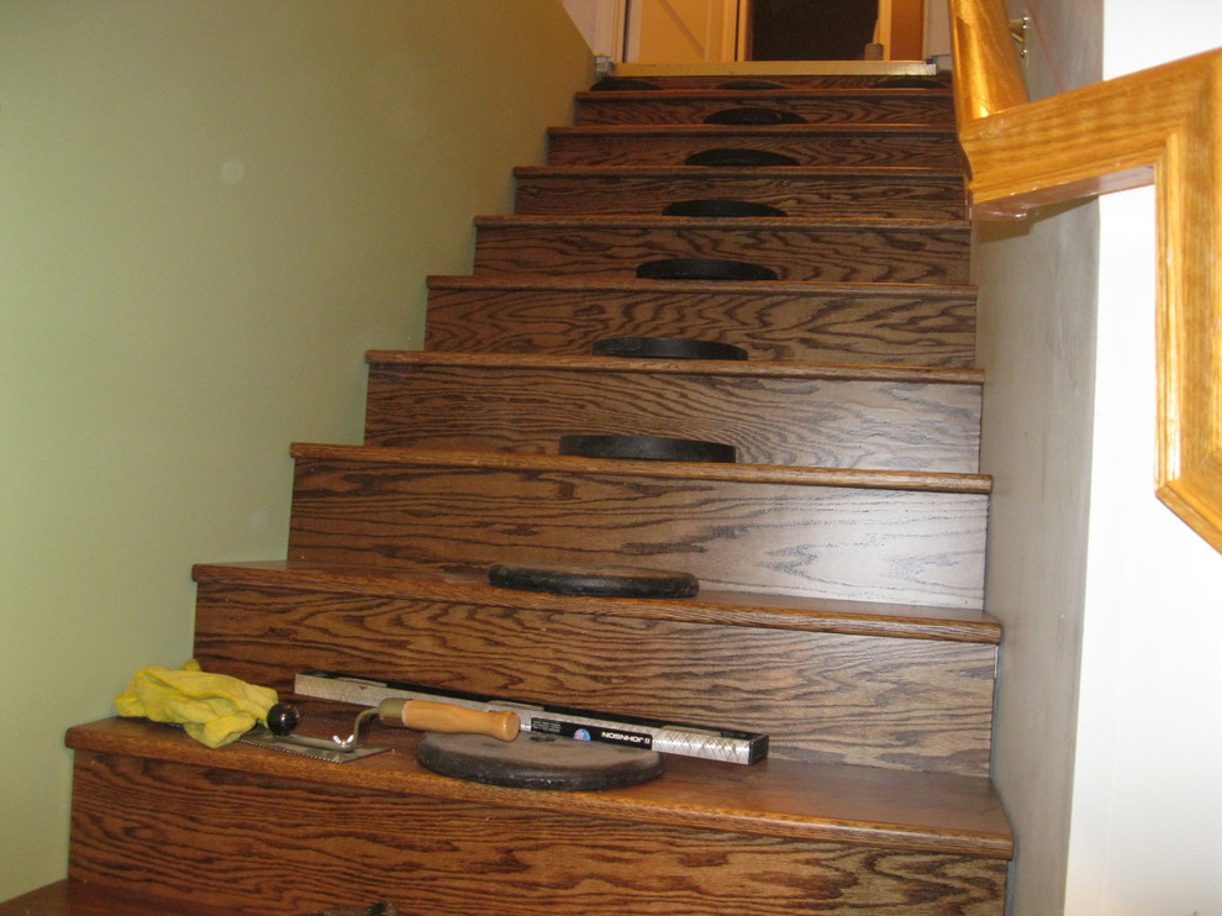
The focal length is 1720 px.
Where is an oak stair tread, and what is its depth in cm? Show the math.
Pixel: (658, 800)
Edges: (66, 741), (1006, 822)
Size in the image = sqrt((1006 - 66)^2 + (822 - 741)^2) = 943 px
Physical size ≈ 97.4 cm
Distance = focal length * physical size / size in the image = 1720 * 97.4 / 943 = 177.7 cm
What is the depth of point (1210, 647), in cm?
139.2
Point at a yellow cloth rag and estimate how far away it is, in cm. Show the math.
Pixel: (196, 701)
Edges: (119, 694), (267, 712)
Size in the image = sqrt((267 - 119)^2 + (712 - 694)^2) = 149 px
Physical size ≈ 16.7 cm
Distance = focal length * physical size / size in the image = 1720 * 16.7 / 149 = 192.8 cm
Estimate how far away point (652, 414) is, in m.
2.444
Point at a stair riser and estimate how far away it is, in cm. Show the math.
Pixel: (633, 670)
Edges: (201, 621), (991, 707)
Size in the image = sqrt((991 - 201)^2 + (707 - 621)^2) = 795 px
Physical size ≈ 91.8 cm
Distance = focal length * physical size / size in the image = 1720 * 91.8 / 795 = 198.6 cm
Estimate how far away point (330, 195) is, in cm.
248.3
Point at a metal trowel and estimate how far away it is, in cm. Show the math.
Pixel: (386, 715)
Edges: (238, 740), (517, 717)
Size in the image = sqrt((517 - 238)^2 + (740 - 717)^2) = 280 px
Physical size ≈ 29.9 cm
Distance = focal length * physical size / size in the image = 1720 * 29.9 / 280 = 183.7 cm
